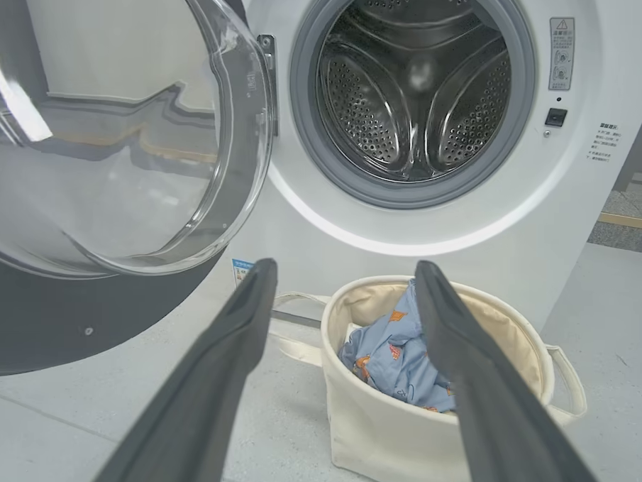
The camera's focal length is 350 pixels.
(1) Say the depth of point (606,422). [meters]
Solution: 0.56 m
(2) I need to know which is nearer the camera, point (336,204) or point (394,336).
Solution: point (394,336)
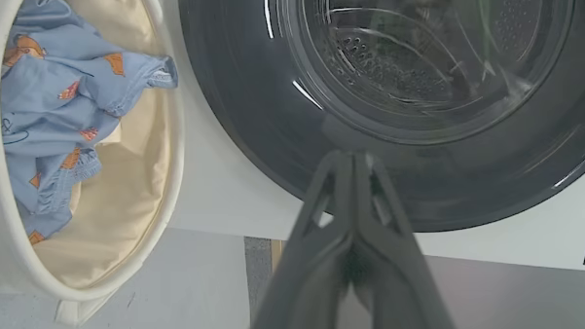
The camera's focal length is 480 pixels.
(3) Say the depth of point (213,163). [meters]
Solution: 0.60 m
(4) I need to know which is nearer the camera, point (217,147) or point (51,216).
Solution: point (51,216)
